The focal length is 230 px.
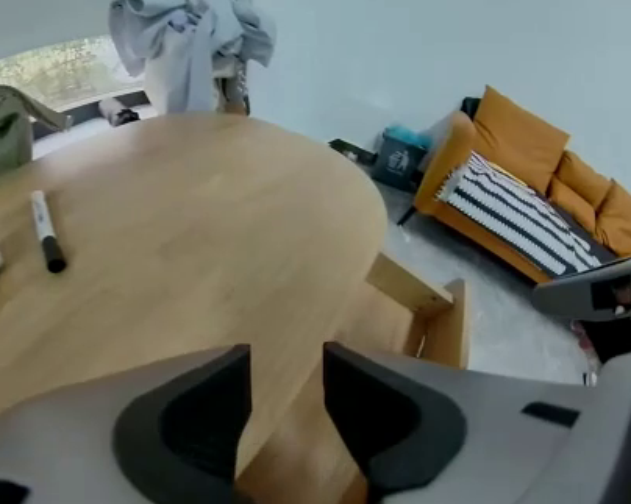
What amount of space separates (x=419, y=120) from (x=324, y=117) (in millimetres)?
595

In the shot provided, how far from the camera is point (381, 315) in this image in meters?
0.344

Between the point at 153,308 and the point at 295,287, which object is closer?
the point at 153,308

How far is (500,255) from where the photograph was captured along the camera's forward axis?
882 millimetres

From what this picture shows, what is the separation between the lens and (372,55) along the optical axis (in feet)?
3.651

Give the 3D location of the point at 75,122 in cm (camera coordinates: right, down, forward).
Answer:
(-66.3, -35.6, 40.3)

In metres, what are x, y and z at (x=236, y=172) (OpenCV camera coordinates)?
(-0.106, -0.108, 0.298)

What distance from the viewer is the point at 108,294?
0.482ft

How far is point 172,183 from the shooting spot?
25.2 centimetres

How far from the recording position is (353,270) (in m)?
0.234

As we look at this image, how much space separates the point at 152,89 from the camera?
17.78 inches

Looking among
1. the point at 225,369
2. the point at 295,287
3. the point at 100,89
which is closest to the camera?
the point at 225,369

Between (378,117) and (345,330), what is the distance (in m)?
1.433

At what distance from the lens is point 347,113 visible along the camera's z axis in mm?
1382

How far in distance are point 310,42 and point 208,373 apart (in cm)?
107.2

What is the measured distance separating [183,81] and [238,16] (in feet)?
0.677

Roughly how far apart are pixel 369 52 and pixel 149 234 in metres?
1.545

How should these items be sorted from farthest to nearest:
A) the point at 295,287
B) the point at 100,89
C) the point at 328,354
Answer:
the point at 100,89 > the point at 295,287 > the point at 328,354

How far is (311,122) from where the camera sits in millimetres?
1093

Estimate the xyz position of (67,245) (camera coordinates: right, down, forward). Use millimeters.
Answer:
(-235, -1, 156)

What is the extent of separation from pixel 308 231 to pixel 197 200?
131mm

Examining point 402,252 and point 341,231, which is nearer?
point 341,231

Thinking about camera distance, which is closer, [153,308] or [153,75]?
[153,308]
